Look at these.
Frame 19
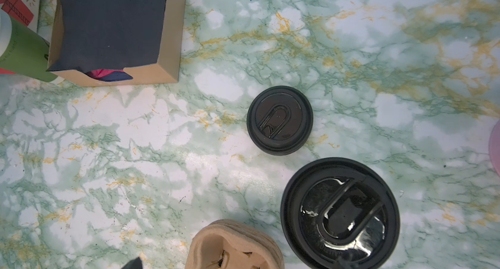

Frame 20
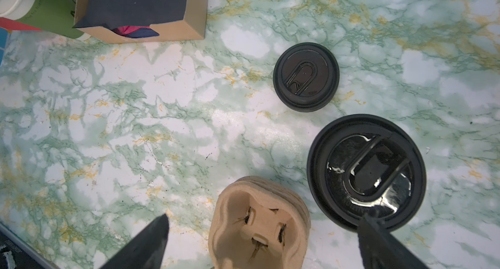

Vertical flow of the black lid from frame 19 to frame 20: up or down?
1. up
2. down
1. up

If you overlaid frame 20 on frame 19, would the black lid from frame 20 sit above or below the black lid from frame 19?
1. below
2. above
2. above

